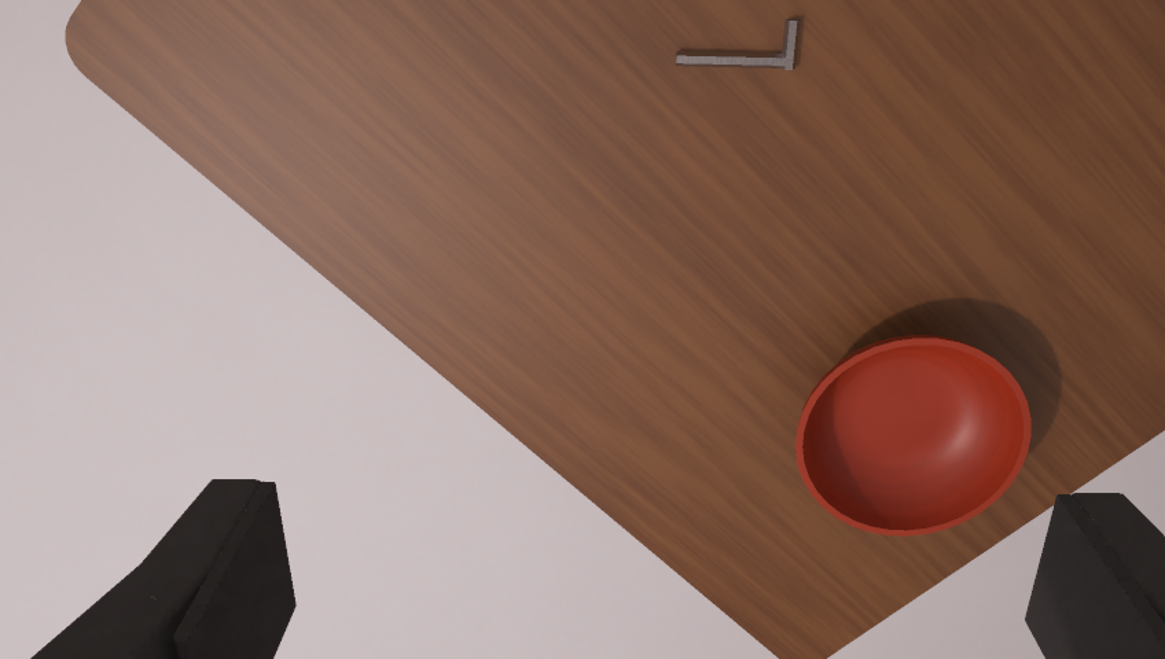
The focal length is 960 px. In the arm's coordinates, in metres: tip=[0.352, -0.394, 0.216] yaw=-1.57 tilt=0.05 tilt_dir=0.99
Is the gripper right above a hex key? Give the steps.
Hex key: at (748, 58)
Spot straight below the gripper: (657, 121)
Offset right in the image: about 0.034 m
Offset up in the image: about 0.025 m
Image right, in the arm's axes = (cos(yaw), sin(yaw)) = (cos(-1.57), sin(-1.57)) = (0.001, -1.000)
Image up, in the arm's axes = (-sin(yaw), cos(yaw)) = (1.000, 0.001)
Move = offset right * image right + offset up * image up = 0.034 * (0.001, -1.000) + 0.025 * (1.000, 0.001) = (0.025, -0.034) m
Target = tip + move = (0.352, -0.394) + (0.025, -0.034) = (0.377, -0.428) m
Distance to move = sqrt(0.025^2 + (-0.034)^2) = 0.042 m
Lined up (within 0.02 m)? 0.042 >= 0.02, so no
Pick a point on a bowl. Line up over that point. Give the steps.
Bowl: at (912, 435)
Spot straight below the gripper: (657, 121)
Offset right in the image: about 0.118 m
Offset up in the image: about -0.138 m
Image right, in the arm's axes = (cos(yaw), sin(yaw)) = (cos(-1.57), sin(-1.57)) = (0.001, -1.000)
Image up, in the arm's axes = (-sin(yaw), cos(yaw)) = (1.000, 0.001)
Move = offset right * image right + offset up * image up = 0.118 * (0.001, -1.000) + (-0.138) * (1.000, 0.001) = (-0.138, -0.118) m
Target = tip + move = (0.352, -0.394) + (-0.138, -0.118) = (0.214, -0.512) m
Distance to move = sqrt((-0.138)^2 + (-0.118)^2) = 0.182 m
Lined up before moving (within 0.02 m)? 0.182 >= 0.02, so no
